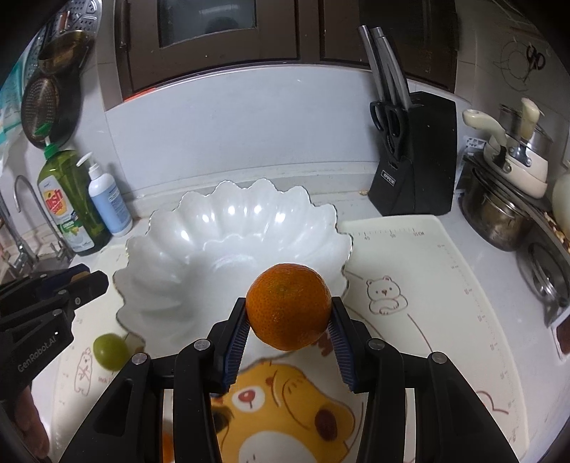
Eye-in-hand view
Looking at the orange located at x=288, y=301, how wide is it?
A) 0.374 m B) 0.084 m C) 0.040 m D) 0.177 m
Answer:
C
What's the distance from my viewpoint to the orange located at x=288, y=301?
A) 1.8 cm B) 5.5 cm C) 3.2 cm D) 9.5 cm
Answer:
D
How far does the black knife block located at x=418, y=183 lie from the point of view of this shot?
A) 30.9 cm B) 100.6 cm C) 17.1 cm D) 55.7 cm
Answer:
A
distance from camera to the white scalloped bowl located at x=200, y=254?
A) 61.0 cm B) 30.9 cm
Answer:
B
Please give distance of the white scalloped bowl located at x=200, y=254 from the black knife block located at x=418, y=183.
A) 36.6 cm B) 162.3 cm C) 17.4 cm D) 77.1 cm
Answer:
A
